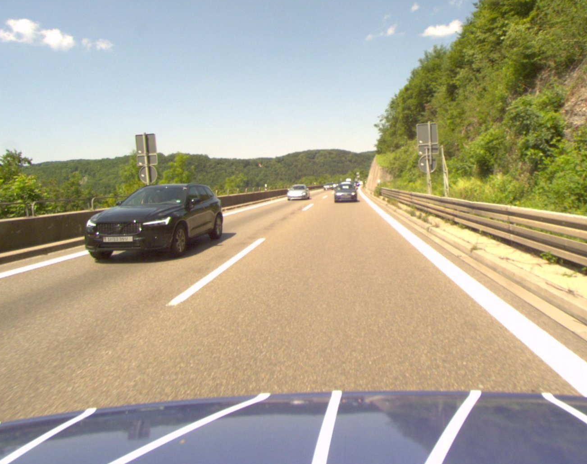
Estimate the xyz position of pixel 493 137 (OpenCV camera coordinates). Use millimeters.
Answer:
(9591, -4447, 18182)

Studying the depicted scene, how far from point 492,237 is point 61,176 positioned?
773 inches

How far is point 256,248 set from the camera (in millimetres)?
10806

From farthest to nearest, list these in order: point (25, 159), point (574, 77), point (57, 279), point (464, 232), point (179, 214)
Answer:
1. point (25, 159)
2. point (574, 77)
3. point (464, 232)
4. point (179, 214)
5. point (57, 279)

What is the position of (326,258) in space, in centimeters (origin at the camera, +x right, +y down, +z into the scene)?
(77, 55, 888)

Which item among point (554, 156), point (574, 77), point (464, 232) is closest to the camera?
point (464, 232)

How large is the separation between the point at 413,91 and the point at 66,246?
48.6m

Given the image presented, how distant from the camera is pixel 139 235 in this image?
8.71m

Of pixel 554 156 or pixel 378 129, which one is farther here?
pixel 378 129

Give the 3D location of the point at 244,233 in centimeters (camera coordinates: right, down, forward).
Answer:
(-154, 0, 1423)

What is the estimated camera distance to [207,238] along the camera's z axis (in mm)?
13027

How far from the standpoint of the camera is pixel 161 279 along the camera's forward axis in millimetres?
7824

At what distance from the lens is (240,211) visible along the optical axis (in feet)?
83.4

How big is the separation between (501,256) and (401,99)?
58.1 metres

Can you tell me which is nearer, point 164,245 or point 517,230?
point 517,230

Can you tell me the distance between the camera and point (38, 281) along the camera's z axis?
8262 millimetres

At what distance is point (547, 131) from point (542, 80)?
6283 mm

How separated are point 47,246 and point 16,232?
1.09 m

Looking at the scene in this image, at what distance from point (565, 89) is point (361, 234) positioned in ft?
29.1

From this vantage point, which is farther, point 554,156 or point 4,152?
point 4,152

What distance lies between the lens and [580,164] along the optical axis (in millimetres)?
9132

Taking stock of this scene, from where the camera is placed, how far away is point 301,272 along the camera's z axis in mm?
7756

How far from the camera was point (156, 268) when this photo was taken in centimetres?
903
